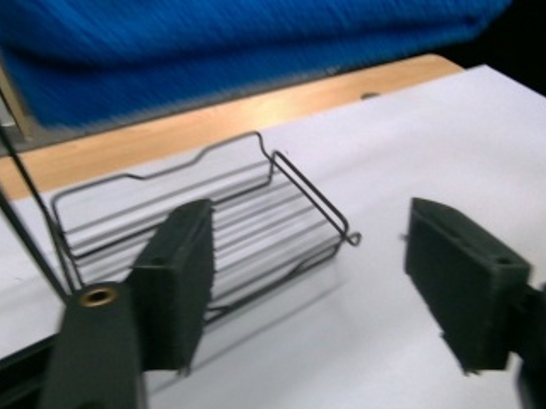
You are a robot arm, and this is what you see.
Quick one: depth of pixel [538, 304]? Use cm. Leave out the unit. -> 6.4
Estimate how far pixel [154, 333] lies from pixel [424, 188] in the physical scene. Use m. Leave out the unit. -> 0.394
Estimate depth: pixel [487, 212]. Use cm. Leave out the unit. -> 39.7
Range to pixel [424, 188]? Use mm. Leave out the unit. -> 413
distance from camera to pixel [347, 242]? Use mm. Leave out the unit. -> 348
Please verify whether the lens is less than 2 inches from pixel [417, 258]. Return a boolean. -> False
